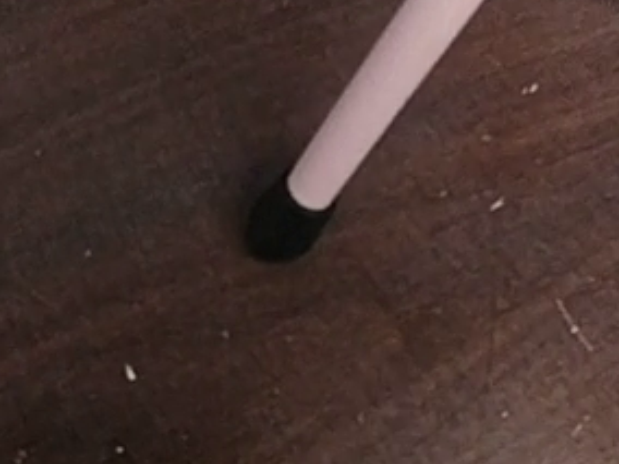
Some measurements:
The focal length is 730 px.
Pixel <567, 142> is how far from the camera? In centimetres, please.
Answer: 23.5 centimetres
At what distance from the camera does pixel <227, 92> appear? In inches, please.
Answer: 9.2 inches
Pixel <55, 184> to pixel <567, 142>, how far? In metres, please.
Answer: 0.165 metres
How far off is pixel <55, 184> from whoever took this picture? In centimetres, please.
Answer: 21.8 centimetres
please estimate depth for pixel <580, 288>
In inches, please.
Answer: 8.5 inches
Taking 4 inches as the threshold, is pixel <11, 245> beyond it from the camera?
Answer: yes
